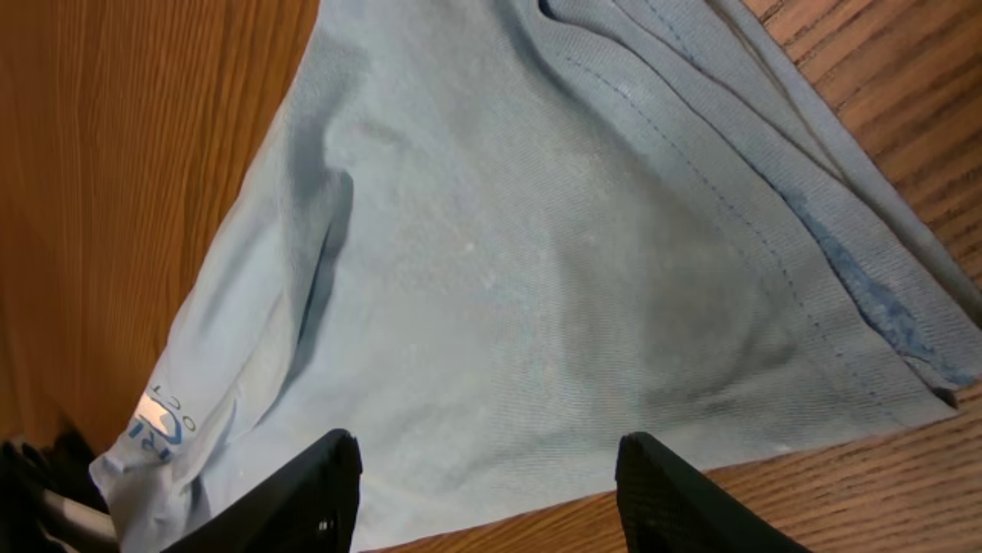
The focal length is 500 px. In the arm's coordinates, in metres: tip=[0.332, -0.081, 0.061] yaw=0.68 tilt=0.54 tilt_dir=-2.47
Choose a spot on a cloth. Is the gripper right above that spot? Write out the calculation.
Cloth: at (571, 243)
Going straight down, the gripper lands at: (608, 308)
Error right in the picture ≈ -0.014 m
Error up in the picture ≈ 0.018 m
Picture right, in the arm's axes = (cos(yaw), sin(yaw)) = (cos(0.68), sin(0.68)) = (0.778, 0.629)
Picture up, in the arm's axes = (-sin(yaw), cos(yaw)) = (-0.629, 0.778)
Move = error right × picture right + error up × picture up = -0.014 × (0.778, 0.629) + 0.018 × (-0.629, 0.778) = (-0.022, 0.005) m
New position = tip + move = (0.332, -0.081) + (-0.022, 0.005) = (0.310, -0.076) m
Length of the move = √((-0.022)² + 0.005²) = 0.023 m
Lined up (within 0.02 m)? 0.023 ≥ 0.02, so no
